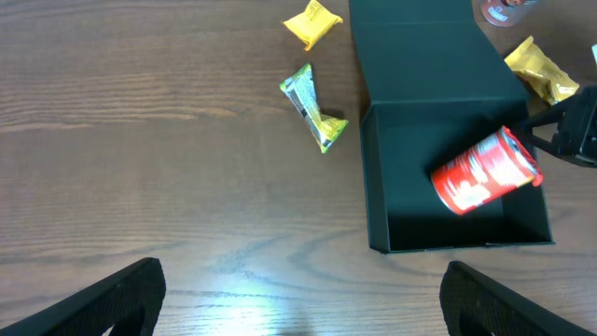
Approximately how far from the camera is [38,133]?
0.450 meters

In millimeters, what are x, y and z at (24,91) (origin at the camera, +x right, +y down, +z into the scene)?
(-425, -119, 461)

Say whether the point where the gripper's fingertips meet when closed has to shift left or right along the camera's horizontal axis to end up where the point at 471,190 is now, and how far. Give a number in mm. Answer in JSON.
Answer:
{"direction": "right", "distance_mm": 207}

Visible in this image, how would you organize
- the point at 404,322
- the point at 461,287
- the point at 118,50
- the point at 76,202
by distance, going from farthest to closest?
the point at 118,50
the point at 76,202
the point at 404,322
the point at 461,287

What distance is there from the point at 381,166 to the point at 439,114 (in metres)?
0.127

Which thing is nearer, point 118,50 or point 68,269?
point 68,269

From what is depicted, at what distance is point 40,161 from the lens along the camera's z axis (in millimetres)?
442

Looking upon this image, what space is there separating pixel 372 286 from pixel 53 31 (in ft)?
2.055

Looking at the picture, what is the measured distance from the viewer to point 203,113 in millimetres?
456

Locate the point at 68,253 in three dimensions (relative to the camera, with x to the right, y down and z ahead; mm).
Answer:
(-326, 119, 420)

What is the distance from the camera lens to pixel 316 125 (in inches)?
16.50

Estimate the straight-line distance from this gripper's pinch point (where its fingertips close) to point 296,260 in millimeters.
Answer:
338

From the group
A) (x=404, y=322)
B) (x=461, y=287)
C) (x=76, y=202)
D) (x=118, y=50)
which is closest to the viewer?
(x=461, y=287)

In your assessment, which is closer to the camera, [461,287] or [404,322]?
[461,287]

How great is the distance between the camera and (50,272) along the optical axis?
0.416 m

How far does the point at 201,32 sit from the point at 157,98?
127 mm

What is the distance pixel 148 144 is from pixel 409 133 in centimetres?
38.7

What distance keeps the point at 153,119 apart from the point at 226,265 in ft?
0.795

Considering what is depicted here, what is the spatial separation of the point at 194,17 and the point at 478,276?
53.3 cm

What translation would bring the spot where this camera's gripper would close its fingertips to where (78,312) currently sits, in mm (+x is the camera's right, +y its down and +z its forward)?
(-44, -4, -34)

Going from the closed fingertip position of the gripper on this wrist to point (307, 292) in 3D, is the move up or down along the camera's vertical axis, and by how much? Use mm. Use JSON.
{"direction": "down", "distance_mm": 135}

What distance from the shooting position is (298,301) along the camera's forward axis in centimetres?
41.1

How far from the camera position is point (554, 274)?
41.7 centimetres

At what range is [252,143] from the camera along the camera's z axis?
448 millimetres

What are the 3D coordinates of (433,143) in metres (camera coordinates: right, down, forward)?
(0.196, -0.037, 0.447)

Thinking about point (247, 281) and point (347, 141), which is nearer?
point (247, 281)

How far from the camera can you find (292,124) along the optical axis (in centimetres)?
45.3
